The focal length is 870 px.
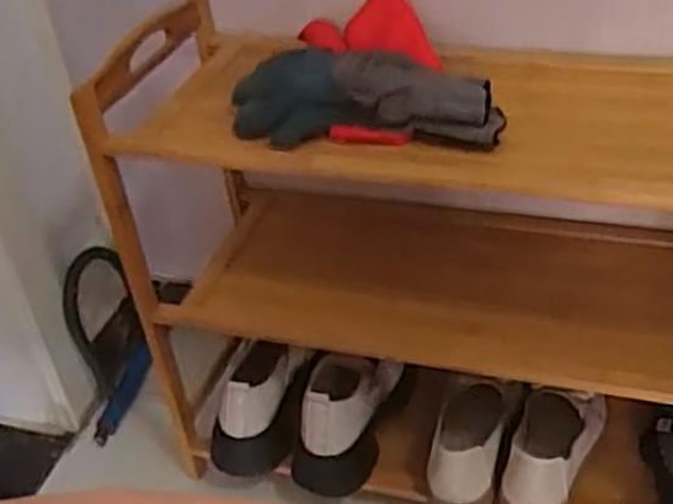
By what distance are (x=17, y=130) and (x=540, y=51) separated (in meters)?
0.51

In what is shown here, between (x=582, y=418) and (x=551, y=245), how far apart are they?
6.95 inches

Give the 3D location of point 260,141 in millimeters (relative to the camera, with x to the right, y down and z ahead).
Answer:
(-62, -90, 719)

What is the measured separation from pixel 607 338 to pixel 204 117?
0.40 m

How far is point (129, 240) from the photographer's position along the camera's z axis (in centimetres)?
79.7

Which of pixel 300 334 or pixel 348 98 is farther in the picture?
pixel 300 334

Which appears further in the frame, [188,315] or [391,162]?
[188,315]

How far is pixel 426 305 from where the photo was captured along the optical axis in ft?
2.71

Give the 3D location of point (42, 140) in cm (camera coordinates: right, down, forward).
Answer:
(-29.3, -11.1, 88.3)

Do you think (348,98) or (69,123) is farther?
(69,123)

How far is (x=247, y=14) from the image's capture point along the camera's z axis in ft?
3.01

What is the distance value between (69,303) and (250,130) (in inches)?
16.51

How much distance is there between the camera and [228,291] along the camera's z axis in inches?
33.16

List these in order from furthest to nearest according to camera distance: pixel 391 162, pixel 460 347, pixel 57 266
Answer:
pixel 57 266
pixel 460 347
pixel 391 162

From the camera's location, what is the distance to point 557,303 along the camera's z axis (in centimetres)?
81.1

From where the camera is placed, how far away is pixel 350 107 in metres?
0.70

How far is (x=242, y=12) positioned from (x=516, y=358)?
45.7 cm

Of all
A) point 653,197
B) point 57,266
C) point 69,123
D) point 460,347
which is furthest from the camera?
point 57,266

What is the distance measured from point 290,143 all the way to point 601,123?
0.25 m

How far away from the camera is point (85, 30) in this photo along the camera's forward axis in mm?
935

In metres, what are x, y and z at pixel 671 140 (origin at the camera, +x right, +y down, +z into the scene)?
(0.263, -0.088, 0.674)

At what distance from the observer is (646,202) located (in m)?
0.60

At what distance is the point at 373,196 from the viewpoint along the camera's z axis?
952 millimetres
